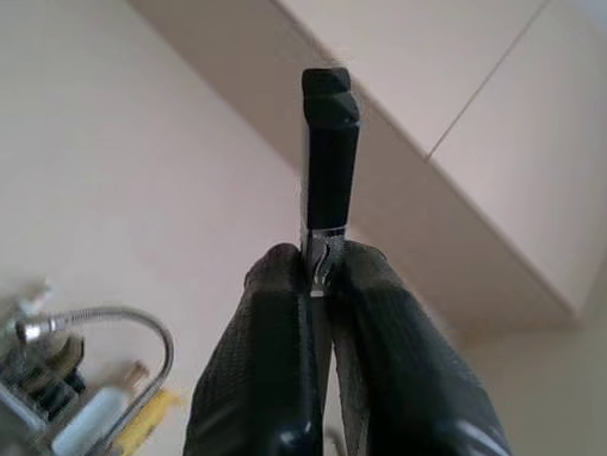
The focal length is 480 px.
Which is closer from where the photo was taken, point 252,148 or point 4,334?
point 4,334

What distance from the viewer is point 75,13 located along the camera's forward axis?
3.210 ft

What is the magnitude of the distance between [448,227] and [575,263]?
0.247 metres

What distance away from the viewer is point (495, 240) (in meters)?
0.887

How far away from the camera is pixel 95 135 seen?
0.934m

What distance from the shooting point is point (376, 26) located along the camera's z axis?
875mm

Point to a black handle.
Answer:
(329, 149)

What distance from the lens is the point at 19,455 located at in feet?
2.167

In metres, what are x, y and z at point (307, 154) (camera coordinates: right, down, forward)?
(0.001, -0.012, 0.078)

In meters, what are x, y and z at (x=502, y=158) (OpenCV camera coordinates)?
(0.371, -0.131, 0.928)

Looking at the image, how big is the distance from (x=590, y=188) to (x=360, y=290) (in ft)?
3.625

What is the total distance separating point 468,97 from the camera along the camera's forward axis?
3.052ft

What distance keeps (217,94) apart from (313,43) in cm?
32.4

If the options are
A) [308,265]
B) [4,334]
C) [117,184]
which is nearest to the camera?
[308,265]

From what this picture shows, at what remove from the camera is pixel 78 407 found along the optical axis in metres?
0.769

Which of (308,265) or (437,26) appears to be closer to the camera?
(308,265)

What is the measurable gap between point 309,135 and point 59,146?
96.1 cm

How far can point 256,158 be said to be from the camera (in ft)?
3.540
